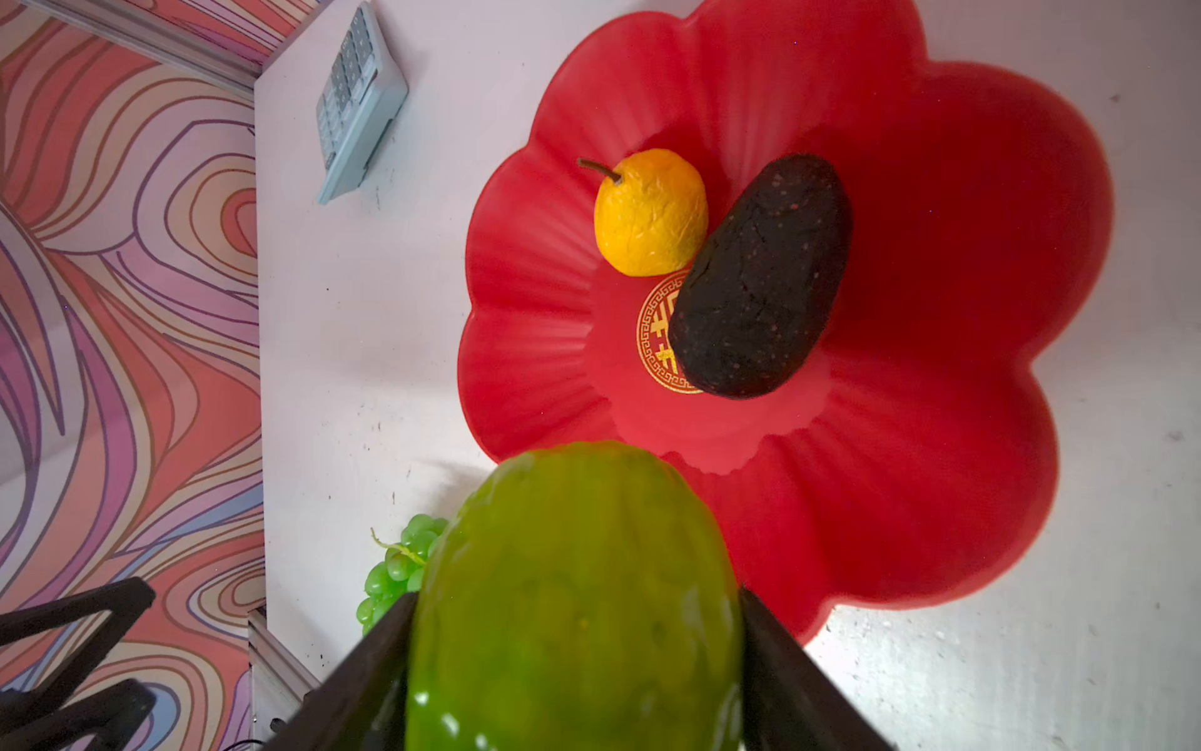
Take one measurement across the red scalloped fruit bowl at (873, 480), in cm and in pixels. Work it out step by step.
Actual size ≈ 22.4 cm
Edges: (532, 131), (1054, 435)
Size in pixels = √((1054 − 532)² + (435 − 131)²) = 604 px
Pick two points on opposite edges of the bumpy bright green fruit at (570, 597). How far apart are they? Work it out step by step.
Actual size ≈ 5.6 cm
Edges: (420, 597), (737, 597)
Size in pixels = 737 − 420 = 317 px
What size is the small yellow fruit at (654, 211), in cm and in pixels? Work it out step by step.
Actual size ≈ 5.0 cm
Edges: (594, 221), (706, 204)
Size in pixels = √((706 − 594)² + (221 − 204)²) = 113 px
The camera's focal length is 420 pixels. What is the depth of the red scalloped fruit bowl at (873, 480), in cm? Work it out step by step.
Distance = focal length × actual size ÷ size in pixels = 420 × 22.4 ÷ 604 = 15.6 cm
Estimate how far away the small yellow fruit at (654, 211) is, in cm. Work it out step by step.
Distance = focal length × actual size ÷ size in pixels = 420 × 5.0 ÷ 113 = 18.6 cm
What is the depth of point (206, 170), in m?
0.57
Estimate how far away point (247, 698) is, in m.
0.63
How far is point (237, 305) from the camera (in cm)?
60.8
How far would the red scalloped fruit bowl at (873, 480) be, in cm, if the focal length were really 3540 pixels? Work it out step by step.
Distance = focal length × actual size ÷ size in pixels = 3540 × 22.4 ÷ 604 = 131.3 cm
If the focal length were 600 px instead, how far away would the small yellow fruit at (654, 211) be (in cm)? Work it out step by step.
Distance = focal length × actual size ÷ size in pixels = 600 × 5.0 ÷ 113 = 26.5 cm
